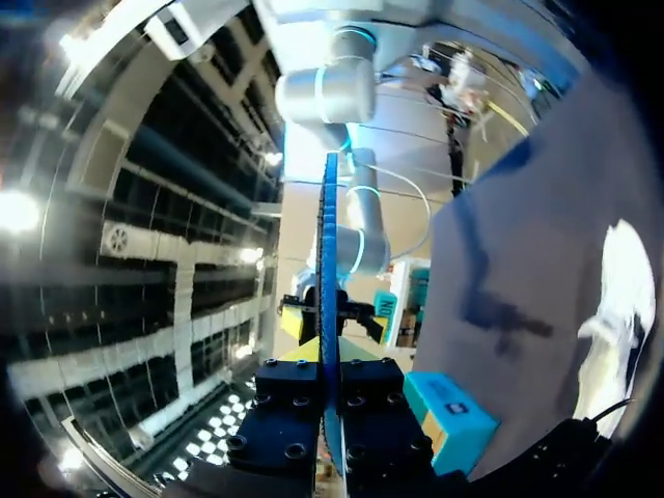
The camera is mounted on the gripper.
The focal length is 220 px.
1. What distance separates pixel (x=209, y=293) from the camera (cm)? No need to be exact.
581 cm
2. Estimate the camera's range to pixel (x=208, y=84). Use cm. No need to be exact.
334 cm
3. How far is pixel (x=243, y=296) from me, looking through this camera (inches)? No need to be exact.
291 in
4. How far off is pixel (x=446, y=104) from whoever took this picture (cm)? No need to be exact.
173 cm
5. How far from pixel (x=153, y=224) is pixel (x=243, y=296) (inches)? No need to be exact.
171 in
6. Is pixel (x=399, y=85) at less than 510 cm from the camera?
yes
